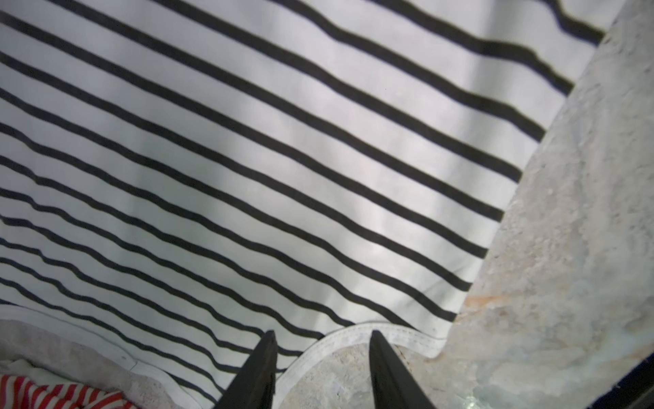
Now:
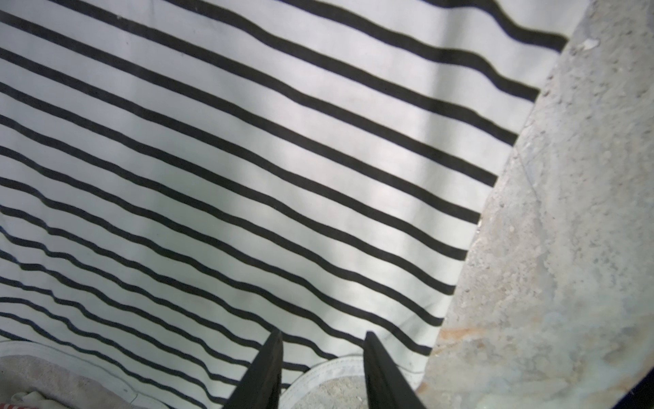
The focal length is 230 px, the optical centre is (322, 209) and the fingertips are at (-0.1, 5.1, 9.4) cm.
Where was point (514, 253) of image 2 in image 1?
[550, 217]
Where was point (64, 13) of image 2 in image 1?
out of view
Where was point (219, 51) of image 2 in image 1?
out of view
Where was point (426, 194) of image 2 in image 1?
[467, 149]
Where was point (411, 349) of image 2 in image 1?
[436, 315]
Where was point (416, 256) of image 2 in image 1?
[449, 218]
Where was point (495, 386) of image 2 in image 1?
[513, 354]
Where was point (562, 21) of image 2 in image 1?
out of view
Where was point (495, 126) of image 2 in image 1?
[552, 73]
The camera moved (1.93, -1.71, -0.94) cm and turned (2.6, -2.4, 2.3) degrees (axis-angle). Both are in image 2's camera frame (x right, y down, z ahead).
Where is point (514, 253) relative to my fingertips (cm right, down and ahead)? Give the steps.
Same point in image 1: (550, 217)
Lens distortion: small
Corrected for the turn = (550, 217) rotated by (-2.6, 2.4, -2.3) degrees = (571, 218)
Shift in x = 571 - 514 = 57 px
Pixels from centre = 571 - 322 = 249 px
Depth = (focal length * move right - pixels from centre * move ahead) / shift = (230 * 1.93 - 249 * (-0.94)) / 57 = (443.9 - (-234.06)) / 57 = 677.96 / 57 = 11.9 cm
Right of the camera ~ 10.0 cm
Down from the camera ~ 2.1 cm
Offset = (right, down, depth) - fingertips = (10.0, 2.1, 11.9) - (-0.1, 5.1, 9.4) = (10.1, -3.0, 2.5) cm
Between the fingers? no
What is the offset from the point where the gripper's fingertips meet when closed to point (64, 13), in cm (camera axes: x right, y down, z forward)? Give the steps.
Same point in image 1: out of view, so can't triangulate
Depth ~ 12.5 cm
Right of the camera ~ -14.1 cm
Down from the camera ~ -10.0 cm
Offset = (right, down, depth) - fingertips = (-14.1, -10.0, 12.5) - (-0.1, 5.1, 9.4) = (-14.0, -15.1, 3.1) cm
Between the fingers? no
